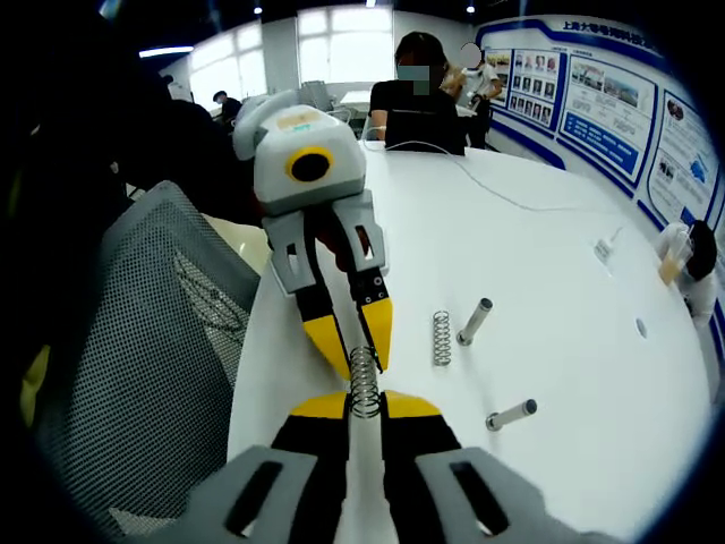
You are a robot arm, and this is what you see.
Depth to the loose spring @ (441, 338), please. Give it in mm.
Depth: 209 mm.
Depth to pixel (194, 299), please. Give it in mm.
Depth: 194 mm.
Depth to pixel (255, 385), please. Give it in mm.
Depth: 184 mm.
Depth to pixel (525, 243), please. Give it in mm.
Depth: 314 mm.
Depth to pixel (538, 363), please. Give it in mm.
Depth: 187 mm.
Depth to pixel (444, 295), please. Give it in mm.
Depth: 250 mm.
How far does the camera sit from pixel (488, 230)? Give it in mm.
Its depth is about 332 mm.
